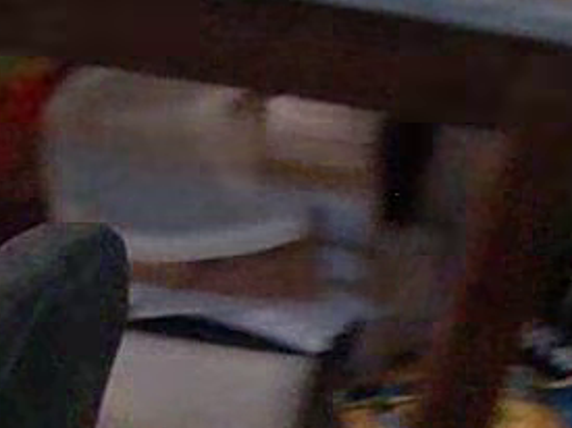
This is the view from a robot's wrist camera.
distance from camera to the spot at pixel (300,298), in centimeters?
It's about 95.6 centimeters away.
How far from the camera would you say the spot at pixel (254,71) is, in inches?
20.3 inches or so.
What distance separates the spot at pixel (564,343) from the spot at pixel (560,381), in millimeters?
Best guess: 65 millimeters.
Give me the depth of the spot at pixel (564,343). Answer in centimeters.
It's roughly 101.2 centimeters from the lens.
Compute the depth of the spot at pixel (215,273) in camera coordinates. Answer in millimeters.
Close to 961 millimeters.
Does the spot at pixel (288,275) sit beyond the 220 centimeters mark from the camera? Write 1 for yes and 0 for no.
0
